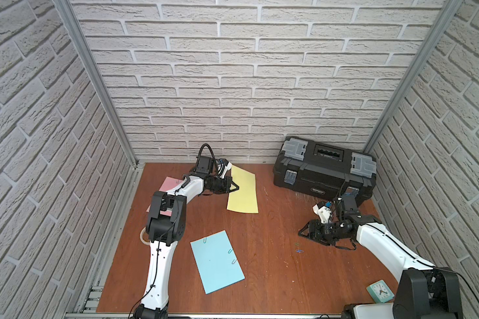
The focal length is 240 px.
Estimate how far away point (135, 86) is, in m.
0.956
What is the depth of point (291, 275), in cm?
87.5
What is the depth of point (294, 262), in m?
0.900
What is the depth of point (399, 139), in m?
0.978
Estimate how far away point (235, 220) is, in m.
1.012
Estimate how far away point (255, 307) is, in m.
0.805
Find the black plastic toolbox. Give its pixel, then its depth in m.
(294, 153), 1.025 m
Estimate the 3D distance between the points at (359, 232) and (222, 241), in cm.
51.4
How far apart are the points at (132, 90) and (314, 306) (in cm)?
107.0
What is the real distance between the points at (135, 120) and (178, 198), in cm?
62.2
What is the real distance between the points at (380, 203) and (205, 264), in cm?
84.7
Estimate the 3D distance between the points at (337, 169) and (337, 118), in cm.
26.3
